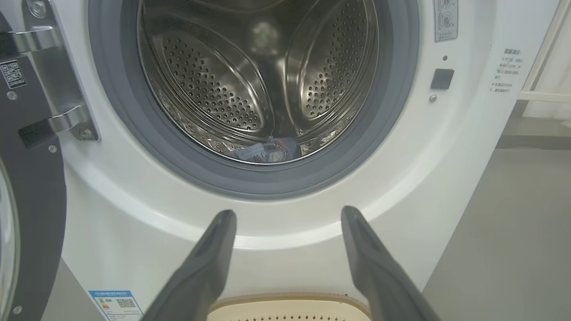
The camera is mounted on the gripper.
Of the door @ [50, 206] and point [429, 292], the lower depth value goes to the door @ [50, 206].
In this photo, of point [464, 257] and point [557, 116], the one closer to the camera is point [464, 257].
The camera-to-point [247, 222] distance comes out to 0.37 m.
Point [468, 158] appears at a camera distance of 0.32 m.
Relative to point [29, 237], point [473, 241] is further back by 0.44 m.
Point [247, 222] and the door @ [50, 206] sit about 0.21 m from each other.
